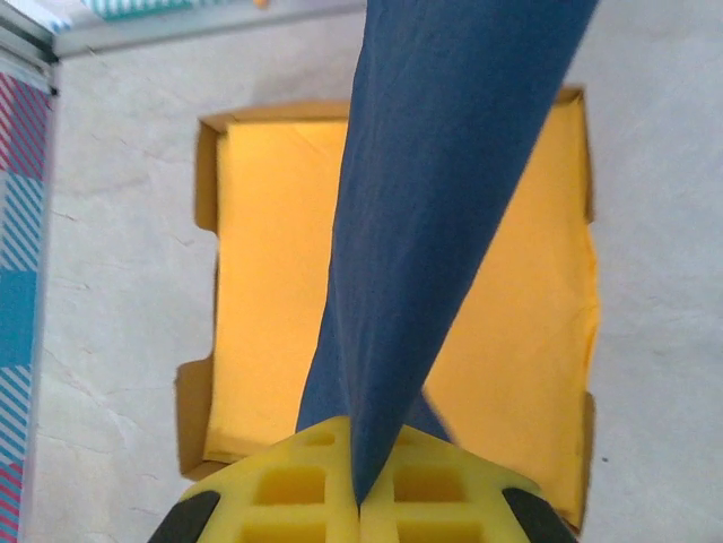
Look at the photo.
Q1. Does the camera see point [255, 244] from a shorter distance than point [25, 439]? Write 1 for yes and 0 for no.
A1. 1

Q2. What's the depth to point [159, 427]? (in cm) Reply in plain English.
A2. The camera sees point [159, 427] at a depth of 31.8cm.

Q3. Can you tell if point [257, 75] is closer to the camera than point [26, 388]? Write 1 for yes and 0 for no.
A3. 1

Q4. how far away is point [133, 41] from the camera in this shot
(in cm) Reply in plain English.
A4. The range from the camera to point [133, 41] is 36.3cm.

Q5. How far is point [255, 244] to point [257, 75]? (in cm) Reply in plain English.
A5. A straight line from point [255, 244] to point [257, 75] would be 13.5cm long.

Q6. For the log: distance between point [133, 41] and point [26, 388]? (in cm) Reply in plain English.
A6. Taking depth into account, point [133, 41] and point [26, 388] are 32.9cm apart.

